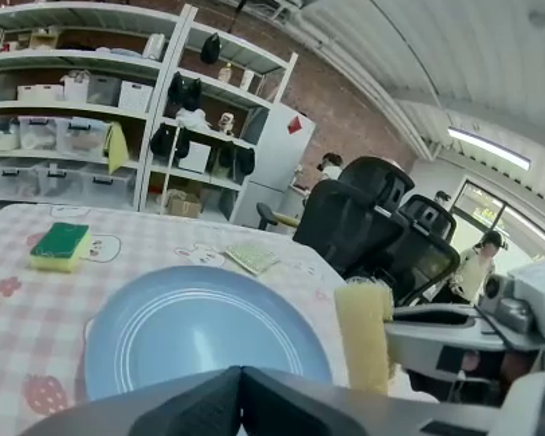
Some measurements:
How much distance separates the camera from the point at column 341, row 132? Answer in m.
2.999
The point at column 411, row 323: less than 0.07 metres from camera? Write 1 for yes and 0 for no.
0
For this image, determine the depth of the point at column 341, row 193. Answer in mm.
726
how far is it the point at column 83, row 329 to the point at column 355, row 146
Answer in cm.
366.3
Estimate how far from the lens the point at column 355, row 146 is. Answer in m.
3.222
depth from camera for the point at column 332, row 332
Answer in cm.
30.0
